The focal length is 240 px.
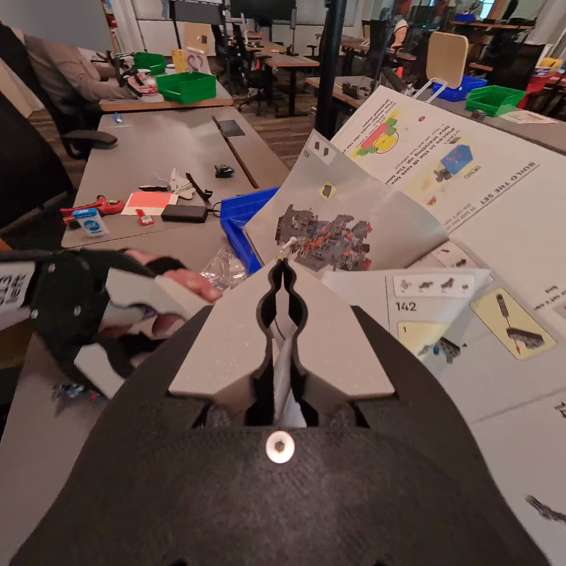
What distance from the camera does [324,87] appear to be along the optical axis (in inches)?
31.55

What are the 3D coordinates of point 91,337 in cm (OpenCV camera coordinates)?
(-15.4, 4.4, 19.2)

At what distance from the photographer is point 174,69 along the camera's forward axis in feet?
6.503

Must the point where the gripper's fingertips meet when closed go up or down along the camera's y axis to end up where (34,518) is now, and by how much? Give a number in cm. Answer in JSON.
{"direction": "down", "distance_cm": 31.7}

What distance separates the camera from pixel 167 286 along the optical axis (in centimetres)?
17.2

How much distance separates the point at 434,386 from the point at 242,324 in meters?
0.062

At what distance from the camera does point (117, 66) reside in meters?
1.367

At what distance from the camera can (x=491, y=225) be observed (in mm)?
200

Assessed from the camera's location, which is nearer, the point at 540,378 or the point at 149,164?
the point at 540,378

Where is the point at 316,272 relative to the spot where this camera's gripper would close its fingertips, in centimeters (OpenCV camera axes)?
(3.7, 0.3, 11.3)

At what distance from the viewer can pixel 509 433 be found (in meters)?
0.162

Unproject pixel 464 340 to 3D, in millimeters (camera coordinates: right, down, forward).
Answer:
(136, 43, 178)

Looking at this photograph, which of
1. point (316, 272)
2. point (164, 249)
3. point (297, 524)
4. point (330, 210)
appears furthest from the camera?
point (164, 249)

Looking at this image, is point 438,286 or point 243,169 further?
point 243,169

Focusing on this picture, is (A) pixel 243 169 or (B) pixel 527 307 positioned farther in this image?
(A) pixel 243 169

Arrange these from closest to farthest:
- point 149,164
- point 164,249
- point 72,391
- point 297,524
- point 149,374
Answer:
1. point 297,524
2. point 149,374
3. point 72,391
4. point 164,249
5. point 149,164

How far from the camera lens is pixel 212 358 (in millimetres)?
73

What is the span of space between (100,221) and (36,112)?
4738 mm

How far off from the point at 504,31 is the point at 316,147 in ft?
20.832

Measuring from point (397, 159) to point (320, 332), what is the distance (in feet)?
0.909

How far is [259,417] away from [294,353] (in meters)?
0.288

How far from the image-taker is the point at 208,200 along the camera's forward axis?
31.67 inches

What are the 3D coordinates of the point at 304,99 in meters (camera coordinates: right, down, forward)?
(0.405, -3.423, 4.436)

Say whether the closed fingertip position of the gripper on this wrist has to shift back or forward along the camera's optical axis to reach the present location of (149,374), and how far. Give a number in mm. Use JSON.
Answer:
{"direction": "back", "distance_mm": 84}

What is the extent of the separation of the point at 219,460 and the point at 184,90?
70.67 inches

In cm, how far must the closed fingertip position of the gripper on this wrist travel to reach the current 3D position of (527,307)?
17.4

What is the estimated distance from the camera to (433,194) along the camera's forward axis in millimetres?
237
